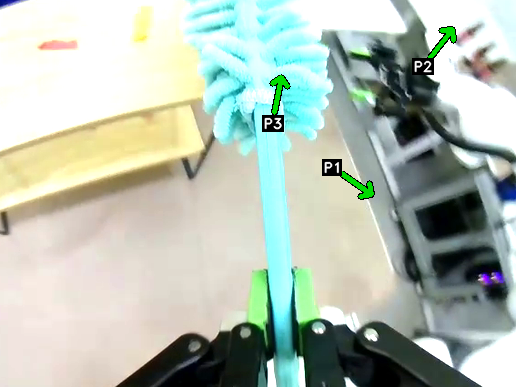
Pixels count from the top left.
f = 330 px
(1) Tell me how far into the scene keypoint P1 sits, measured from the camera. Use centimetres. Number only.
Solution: 199.4
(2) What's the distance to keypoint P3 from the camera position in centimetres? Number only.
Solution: 13.6
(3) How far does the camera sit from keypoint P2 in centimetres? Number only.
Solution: 133.6
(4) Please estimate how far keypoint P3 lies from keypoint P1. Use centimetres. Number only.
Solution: 198.8
